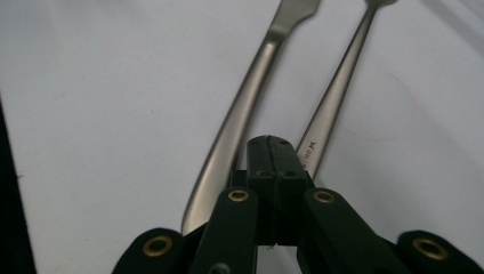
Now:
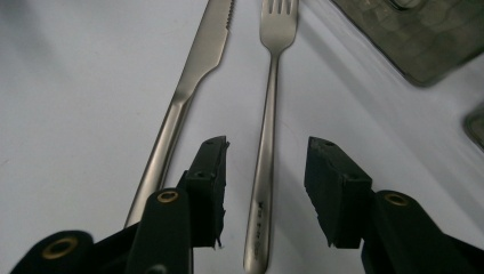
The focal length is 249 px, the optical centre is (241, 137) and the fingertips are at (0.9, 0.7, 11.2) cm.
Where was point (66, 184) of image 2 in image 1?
[129, 124]
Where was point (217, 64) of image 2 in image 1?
[313, 11]
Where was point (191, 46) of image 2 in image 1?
out of view
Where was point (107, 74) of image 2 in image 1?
[187, 15]
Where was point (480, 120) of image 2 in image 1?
out of view
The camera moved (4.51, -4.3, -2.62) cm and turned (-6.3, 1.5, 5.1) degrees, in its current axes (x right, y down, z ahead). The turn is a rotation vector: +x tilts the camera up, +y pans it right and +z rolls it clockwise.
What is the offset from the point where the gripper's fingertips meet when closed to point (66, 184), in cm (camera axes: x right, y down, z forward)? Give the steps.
Match in image 1: (129, 124)
Lens distortion: small
With the camera's turn undone = (129, 124) rotated by (6.3, -1.5, -5.1) degrees = (118, 107)
Parallax in y = 107 - 184 = -77 px
Pixels from centre = 107 - 137 = -30 px
Depth = (focal length * move down - pixels from centre * move ahead) / parallax = (249 * (-4.3) - (-30) * (-2.62)) / (-77) = (-1070.7 - 78.6) / (-77) = -1149.3 / (-77) = 14.9 cm
Right of the camera: about -10.6 cm
Down from the camera: about 2.9 cm
From the fingertips = (right, down, depth) - fingertips = (-10.6, 2.9, 14.9) - (0.9, 0.7, 11.2) = (-11.5, 2.2, 3.7) cm
Would the fingertips close on that exact spot? no
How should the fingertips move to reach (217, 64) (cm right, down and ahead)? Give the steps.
Match in image 1: (313, 11)
Lens distortion: small
With the camera's turn undone = (313, 11) rotated by (6.3, -1.5, -5.1) degrees = (297, -31)
Parallax in y = -31 - 64 = -95 px
Pixels from centre = -31 - 137 = -168 px
Depth = (focal length * move down - pixels from centre * move ahead) / parallax = (249 * (-4.3) - (-168) * (-2.62)) / (-95) = (-1070.7 - 440.16) / (-95) = -1510.86 / (-95) = 15.9 cm
Right of the camera = (x - centre x) * depth / focal length = (217 - 241) * 15.9 / 249 = -1.5 cm
Down from the camera = (y - centre y) * depth / focal length = (64 - 137) * 15.9 / 249 = -4.7 cm
From the fingertips = (right, down, depth) - fingertips = (-1.5, -4.7, 15.9) - (0.9, 0.7, 11.2) = (-2.4, -5.4, 4.7) cm
Would the fingertips close on that exact spot? no
